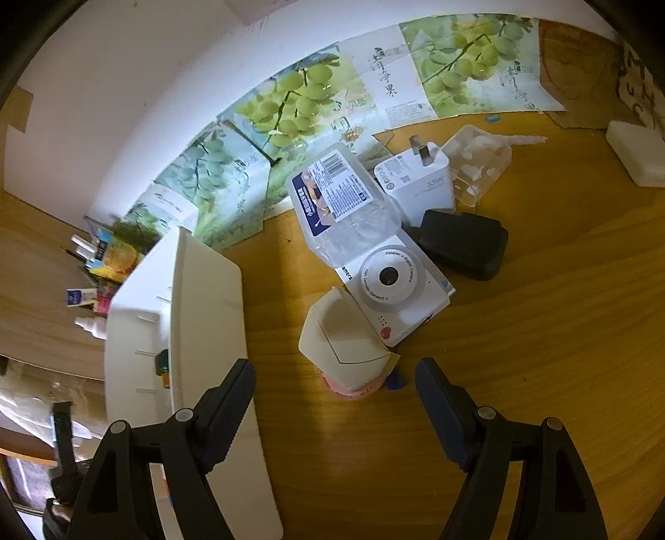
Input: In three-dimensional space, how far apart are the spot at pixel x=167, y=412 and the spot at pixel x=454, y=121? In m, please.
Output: 0.536
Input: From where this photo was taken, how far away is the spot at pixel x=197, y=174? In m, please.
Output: 0.320
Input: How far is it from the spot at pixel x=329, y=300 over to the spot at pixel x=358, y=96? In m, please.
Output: 0.245
